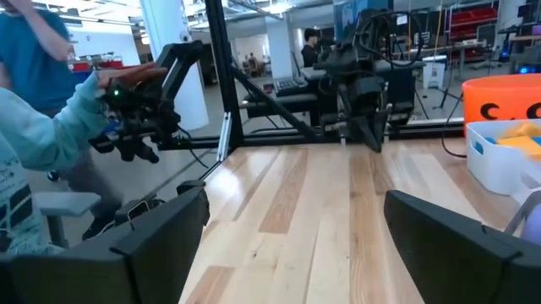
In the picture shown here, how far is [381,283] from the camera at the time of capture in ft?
0.976

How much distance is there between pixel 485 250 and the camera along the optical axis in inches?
2.45

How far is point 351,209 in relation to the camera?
0.436 metres

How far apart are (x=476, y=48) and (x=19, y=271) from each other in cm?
513.6

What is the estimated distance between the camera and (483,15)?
12.465ft

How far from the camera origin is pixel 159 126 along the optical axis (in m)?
0.847

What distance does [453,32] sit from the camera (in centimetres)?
392.5

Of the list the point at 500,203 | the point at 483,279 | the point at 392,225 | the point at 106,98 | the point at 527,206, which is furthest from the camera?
the point at 106,98

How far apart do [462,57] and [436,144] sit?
433.0 cm

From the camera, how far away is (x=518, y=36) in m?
3.738

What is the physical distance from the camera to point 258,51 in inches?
166.14

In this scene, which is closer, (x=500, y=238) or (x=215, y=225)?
(x=500, y=238)

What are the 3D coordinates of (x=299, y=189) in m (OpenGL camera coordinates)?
(0.055, -0.067, -0.523)

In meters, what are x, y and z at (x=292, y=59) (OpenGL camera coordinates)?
(0.342, 1.448, -4.220)

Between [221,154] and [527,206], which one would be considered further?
[221,154]

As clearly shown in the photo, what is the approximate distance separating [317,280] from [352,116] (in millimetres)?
334

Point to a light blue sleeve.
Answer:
(35, 127)
